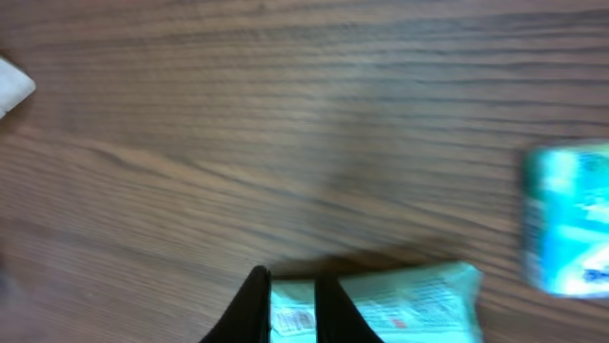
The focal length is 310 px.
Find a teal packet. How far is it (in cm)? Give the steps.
Pixel: (565, 170)
Opposite edges: (566, 146), (566, 296)
Apparent span = 296 - 146 = 150 px
Physical span ~ 7.4 cm
Depth = focal length * physical span / apparent span = 310 * 7.4 / 150 = 15.3 cm
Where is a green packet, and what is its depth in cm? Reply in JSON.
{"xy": [413, 301], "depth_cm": 17.5}
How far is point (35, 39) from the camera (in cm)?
21.8
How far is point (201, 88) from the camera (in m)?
0.198
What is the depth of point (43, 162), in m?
0.228
